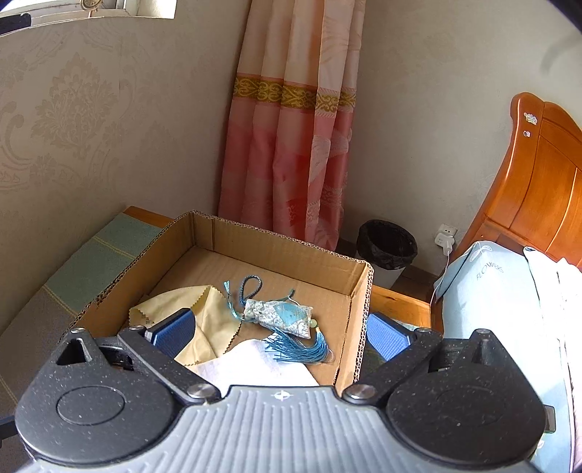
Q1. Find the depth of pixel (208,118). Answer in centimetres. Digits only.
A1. 61

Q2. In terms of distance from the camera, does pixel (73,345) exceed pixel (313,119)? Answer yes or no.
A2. No

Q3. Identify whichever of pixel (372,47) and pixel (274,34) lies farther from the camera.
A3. pixel (372,47)

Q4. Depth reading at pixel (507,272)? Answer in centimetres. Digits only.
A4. 68

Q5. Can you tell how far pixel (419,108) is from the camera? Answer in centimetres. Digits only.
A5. 83

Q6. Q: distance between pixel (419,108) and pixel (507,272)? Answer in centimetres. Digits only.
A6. 67

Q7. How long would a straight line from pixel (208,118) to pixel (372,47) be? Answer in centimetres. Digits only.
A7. 68

